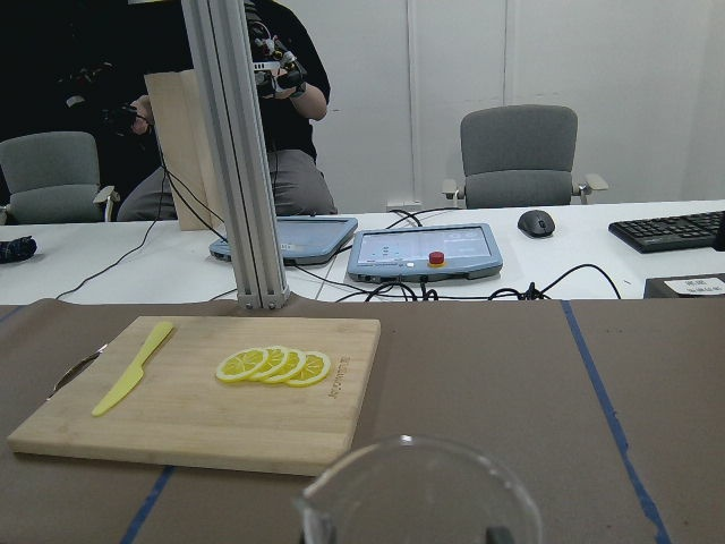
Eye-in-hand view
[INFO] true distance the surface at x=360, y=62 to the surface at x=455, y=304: 197cm
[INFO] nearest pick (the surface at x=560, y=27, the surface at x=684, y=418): The surface at x=684, y=418
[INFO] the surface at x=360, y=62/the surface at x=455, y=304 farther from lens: The surface at x=360, y=62
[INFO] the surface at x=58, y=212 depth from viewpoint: 250cm
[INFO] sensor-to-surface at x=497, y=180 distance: 209cm
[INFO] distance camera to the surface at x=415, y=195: 264cm
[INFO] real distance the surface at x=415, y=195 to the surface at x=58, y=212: 173cm
